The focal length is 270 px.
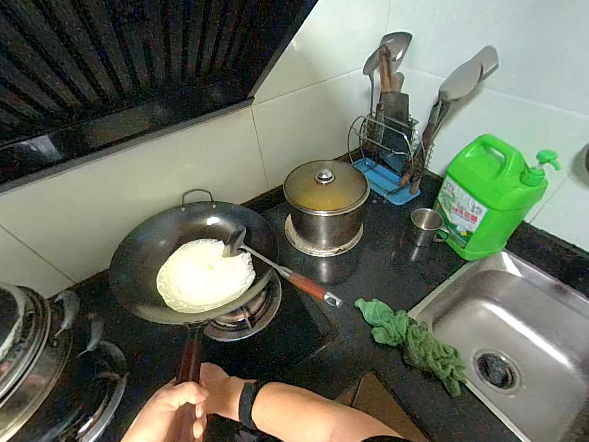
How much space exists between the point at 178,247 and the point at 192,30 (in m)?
0.49

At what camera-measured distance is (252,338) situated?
62.5cm

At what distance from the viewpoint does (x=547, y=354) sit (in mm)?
708

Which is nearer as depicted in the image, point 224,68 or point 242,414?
point 242,414

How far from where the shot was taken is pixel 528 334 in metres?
0.73

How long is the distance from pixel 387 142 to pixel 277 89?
39.7 centimetres

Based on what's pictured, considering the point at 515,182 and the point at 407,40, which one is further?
the point at 407,40

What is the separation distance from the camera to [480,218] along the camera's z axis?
0.62 metres

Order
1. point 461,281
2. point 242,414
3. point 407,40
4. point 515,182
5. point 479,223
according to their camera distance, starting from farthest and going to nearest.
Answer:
point 461,281
point 407,40
point 479,223
point 515,182
point 242,414

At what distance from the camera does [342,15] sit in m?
0.69

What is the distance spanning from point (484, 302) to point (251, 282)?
705mm

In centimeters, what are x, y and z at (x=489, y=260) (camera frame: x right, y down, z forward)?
(55.1, 11.1, 75.4)

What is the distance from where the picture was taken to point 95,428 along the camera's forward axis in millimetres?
530

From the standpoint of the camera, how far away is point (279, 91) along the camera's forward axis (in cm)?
76.4

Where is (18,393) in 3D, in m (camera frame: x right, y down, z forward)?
(-0.420, 0.263, 0.405)

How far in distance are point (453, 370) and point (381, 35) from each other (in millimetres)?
891

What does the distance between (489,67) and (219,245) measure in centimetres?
75.5

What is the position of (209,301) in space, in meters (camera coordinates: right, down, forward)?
(-0.192, 0.182, 0.600)

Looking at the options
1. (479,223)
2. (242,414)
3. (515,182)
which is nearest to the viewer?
(242,414)

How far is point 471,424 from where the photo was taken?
0.49 m

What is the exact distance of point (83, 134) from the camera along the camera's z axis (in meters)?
0.53

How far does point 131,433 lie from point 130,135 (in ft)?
1.74

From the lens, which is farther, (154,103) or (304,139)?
(304,139)
